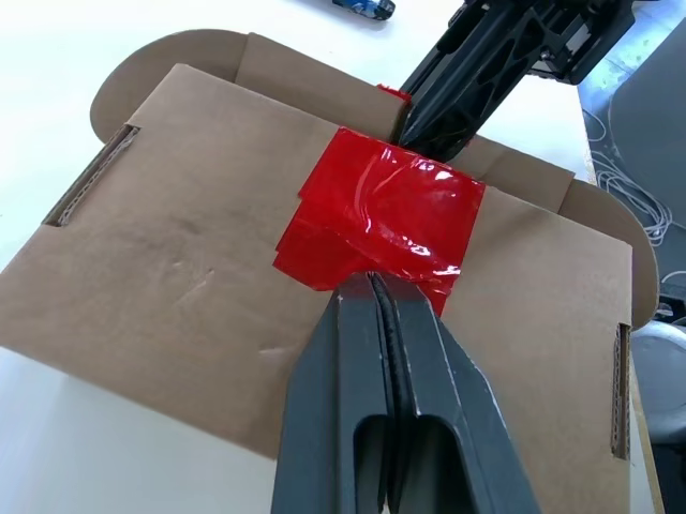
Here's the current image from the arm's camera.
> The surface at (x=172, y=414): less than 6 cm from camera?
No
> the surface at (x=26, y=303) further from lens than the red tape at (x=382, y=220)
No
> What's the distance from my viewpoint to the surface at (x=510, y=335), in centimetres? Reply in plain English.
The surface at (x=510, y=335) appears at a camera distance of 10.5 cm.
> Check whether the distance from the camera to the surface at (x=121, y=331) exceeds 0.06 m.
Yes
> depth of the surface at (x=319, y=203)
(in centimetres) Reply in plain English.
The surface at (x=319, y=203) is at a depth of 11.4 cm.
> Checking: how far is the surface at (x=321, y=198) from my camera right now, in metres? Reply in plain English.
The camera sees the surface at (x=321, y=198) at a depth of 0.115 m.
